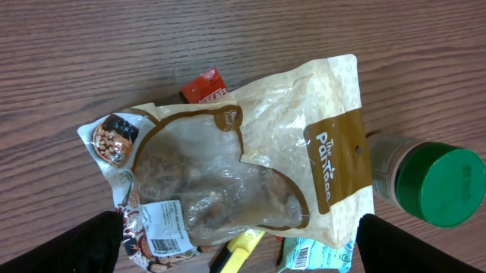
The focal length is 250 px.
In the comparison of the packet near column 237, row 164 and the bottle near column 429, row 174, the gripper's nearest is the packet.
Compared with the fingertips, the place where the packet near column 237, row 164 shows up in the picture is higher.
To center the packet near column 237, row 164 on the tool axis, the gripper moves 0.3 cm left and 2.6 cm down.
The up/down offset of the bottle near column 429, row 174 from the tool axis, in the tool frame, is 3.2 cm down.
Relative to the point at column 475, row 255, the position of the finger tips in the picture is higher.
